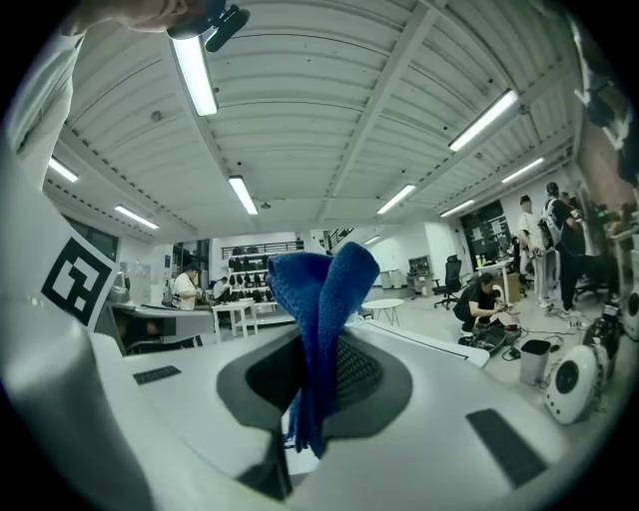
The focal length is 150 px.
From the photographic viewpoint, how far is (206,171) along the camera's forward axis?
6.210ft

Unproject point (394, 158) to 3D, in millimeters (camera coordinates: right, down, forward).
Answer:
(1280, -1622, 2201)

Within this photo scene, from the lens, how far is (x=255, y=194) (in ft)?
9.29

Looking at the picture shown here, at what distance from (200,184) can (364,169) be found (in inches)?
117.87

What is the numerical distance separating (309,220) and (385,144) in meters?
3.01

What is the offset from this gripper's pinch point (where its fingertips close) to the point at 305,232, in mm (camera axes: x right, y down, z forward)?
(-465, -653, 4375)

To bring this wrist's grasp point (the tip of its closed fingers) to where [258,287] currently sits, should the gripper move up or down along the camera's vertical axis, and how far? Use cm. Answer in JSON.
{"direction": "down", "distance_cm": 82.7}

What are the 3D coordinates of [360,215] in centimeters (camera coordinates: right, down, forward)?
(124.1, -114.0, 448.9)

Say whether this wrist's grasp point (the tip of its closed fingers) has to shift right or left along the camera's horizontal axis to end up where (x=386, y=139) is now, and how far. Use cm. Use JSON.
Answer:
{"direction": "right", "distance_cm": 98.4}

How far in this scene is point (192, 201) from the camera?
2.50 m

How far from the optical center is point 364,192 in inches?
127.94

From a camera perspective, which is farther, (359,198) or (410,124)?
(359,198)

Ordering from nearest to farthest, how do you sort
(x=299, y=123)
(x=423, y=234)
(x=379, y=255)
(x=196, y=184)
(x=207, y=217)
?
1. (x=299, y=123)
2. (x=196, y=184)
3. (x=207, y=217)
4. (x=423, y=234)
5. (x=379, y=255)

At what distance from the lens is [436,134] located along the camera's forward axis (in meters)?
1.60

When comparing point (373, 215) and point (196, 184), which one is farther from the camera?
point (373, 215)

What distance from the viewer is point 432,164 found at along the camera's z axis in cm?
226.9

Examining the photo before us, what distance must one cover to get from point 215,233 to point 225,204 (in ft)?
5.00

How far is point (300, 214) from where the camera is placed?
13.396 ft

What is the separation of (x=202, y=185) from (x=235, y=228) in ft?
6.56

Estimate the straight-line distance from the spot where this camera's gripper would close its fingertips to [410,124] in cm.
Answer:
261.3

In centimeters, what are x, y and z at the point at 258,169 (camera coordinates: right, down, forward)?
(-102.0, -135.1, 217.1)

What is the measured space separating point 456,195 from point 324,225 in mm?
4115

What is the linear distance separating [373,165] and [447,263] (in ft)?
9.20

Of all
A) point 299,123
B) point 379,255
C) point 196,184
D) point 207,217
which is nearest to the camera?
point 299,123

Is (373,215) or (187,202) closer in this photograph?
(187,202)

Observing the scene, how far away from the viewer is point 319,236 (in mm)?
6349

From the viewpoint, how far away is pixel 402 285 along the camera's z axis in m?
5.04
